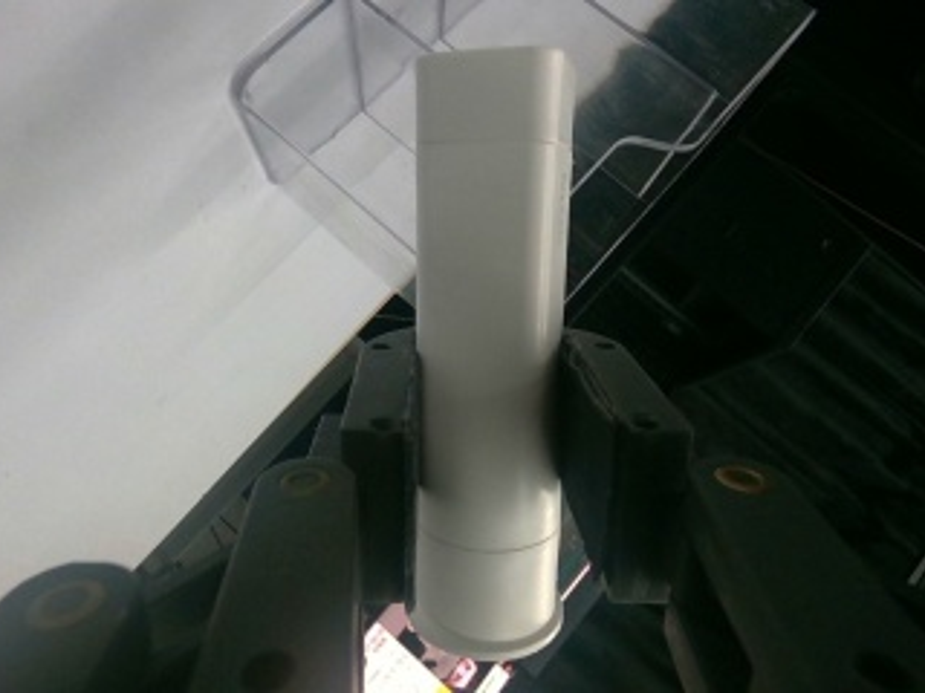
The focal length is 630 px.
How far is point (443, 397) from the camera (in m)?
0.084
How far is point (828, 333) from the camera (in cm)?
283.1
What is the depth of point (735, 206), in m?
2.092
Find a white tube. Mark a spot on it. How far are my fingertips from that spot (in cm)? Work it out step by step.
Where the fingertips would meet: pixel (482, 382), depth ≈ 11.2 cm
White tube: pixel (495, 93), depth ≈ 7.4 cm
Forward = object depth − fingertip depth = 7.4 − 11.2 = -3.8 cm
Right of the fingertips ≈ -0.1 cm
Down from the fingertips ≈ -3.6 cm
Distance = √(forward² + right² + down²) = √((-3.8)² + (-0.1)² + (-3.6)²) = 5.2 cm
